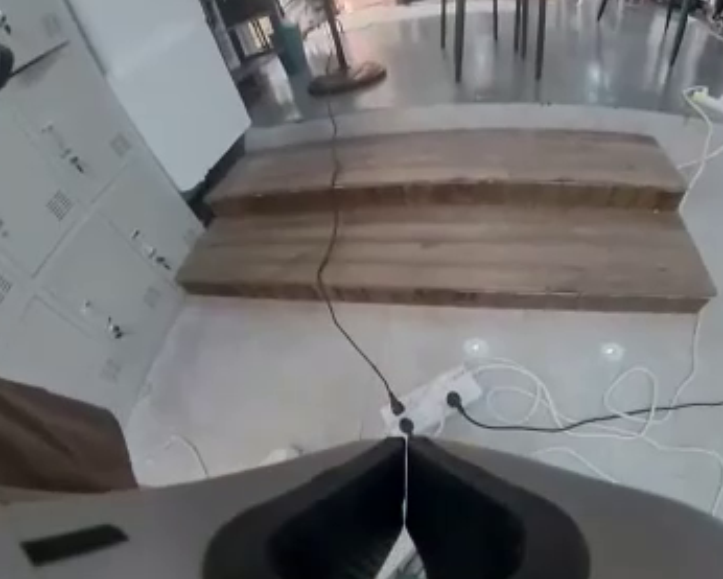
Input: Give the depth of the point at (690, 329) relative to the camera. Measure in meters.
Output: roughly 0.611 m
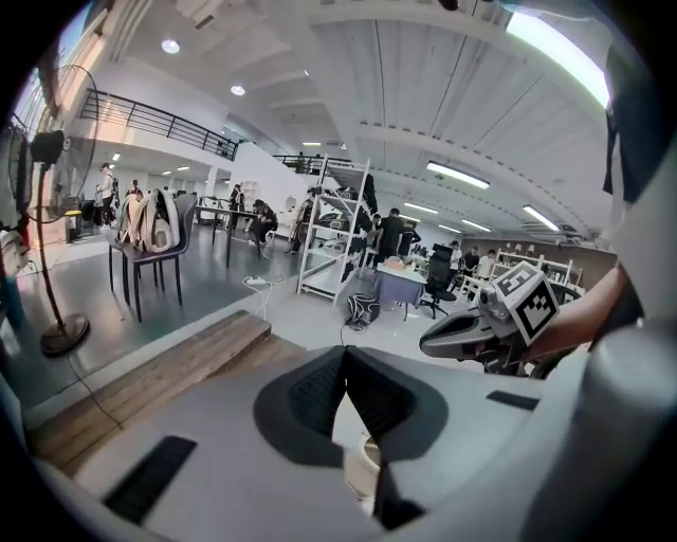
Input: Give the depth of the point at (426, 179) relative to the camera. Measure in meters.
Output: roughly 3.324 m
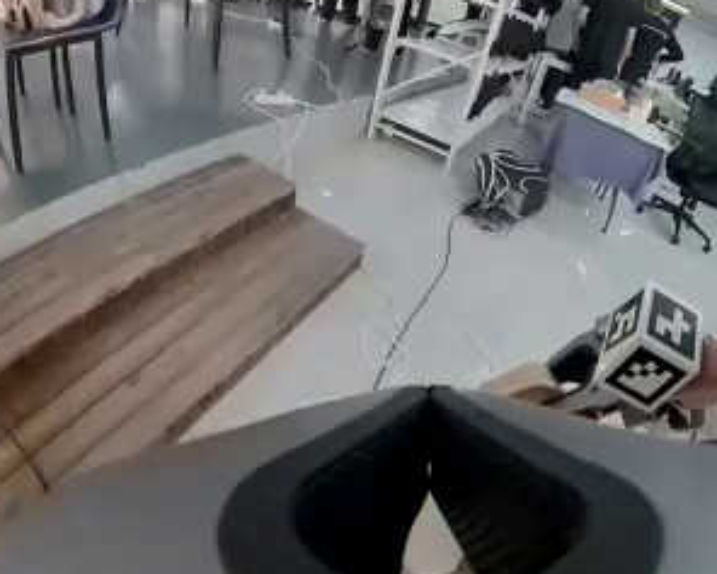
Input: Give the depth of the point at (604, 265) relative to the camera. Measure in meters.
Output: roughly 1.706 m
